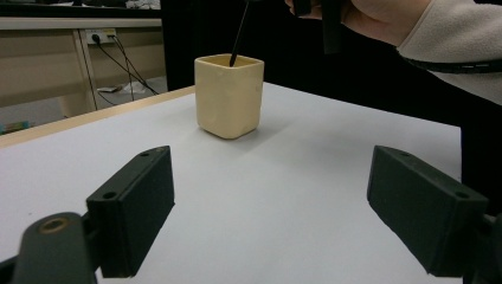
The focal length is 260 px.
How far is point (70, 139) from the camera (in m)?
0.36
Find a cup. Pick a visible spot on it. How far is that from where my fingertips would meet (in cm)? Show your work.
Where the fingertips would meet: at (273, 159), depth ≈ 11.4 cm
Cup: at (229, 85), depth ≈ 34.6 cm
Forward = object depth - fingertip depth = 34.6 - 11.4 = 23.2 cm
Right of the fingertips ≈ -3.9 cm
Down from the fingertips ≈ -8.3 cm
Distance = sqrt(forward^2 + right^2 + down^2) = sqrt(23.2^2 + (-3.9)^2 + (-8.3)^2) = 24.9 cm
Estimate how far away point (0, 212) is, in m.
0.24
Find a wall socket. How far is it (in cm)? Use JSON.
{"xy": [105, 32], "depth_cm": 139.1}
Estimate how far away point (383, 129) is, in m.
0.47
